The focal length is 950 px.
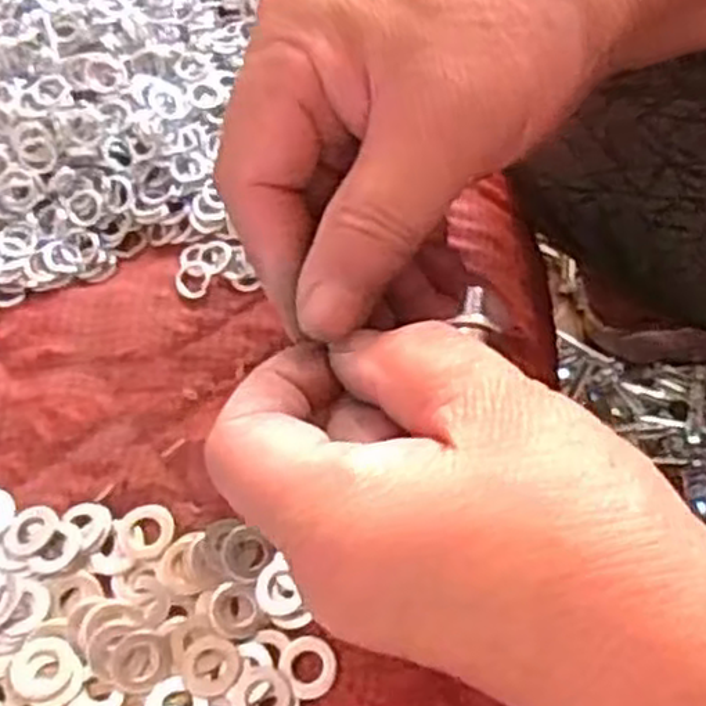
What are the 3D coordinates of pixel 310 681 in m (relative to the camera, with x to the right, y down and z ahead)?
(-0.010, 0.087, 0.261)

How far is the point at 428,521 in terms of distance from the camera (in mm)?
186

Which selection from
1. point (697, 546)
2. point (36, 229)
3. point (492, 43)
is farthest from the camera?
point (36, 229)

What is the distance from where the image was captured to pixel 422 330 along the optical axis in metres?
0.229

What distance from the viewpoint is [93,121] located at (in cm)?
31.2

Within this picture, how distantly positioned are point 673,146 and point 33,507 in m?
0.229

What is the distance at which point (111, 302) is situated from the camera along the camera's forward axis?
30.6 centimetres

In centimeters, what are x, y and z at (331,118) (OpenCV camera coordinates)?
(-0.5, -5.9, 23.7)

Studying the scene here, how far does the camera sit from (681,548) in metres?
0.182

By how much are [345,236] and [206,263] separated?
86mm

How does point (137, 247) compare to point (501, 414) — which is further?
point (137, 247)

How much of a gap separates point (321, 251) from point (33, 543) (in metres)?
0.124

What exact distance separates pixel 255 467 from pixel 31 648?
10.2 cm

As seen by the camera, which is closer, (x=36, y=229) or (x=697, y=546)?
(x=697, y=546)

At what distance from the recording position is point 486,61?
0.719 ft

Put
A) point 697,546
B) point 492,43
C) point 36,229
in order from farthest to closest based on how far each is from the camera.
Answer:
1. point 36,229
2. point 492,43
3. point 697,546

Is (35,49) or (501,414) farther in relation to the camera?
(35,49)

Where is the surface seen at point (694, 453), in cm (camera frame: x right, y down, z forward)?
(23.6, 6.8, 64.4)

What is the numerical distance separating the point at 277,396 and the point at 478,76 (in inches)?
3.53

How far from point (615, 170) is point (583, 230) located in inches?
1.31

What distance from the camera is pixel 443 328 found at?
22.9 cm

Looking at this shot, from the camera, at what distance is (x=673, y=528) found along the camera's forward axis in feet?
0.609

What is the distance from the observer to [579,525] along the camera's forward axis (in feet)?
0.595
